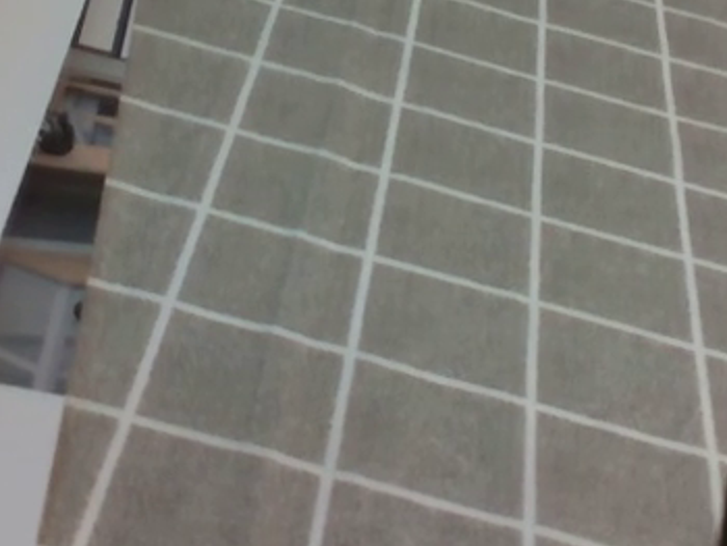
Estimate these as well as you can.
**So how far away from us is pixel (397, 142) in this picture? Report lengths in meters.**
0.405 meters.

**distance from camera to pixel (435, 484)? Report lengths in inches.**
12.2 inches.

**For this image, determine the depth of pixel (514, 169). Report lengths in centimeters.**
41.1 centimeters.

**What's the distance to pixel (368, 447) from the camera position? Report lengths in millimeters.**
311 millimeters.

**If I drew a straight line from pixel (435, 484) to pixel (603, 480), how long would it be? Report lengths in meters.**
0.047 meters.

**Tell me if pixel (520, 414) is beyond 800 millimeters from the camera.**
No.

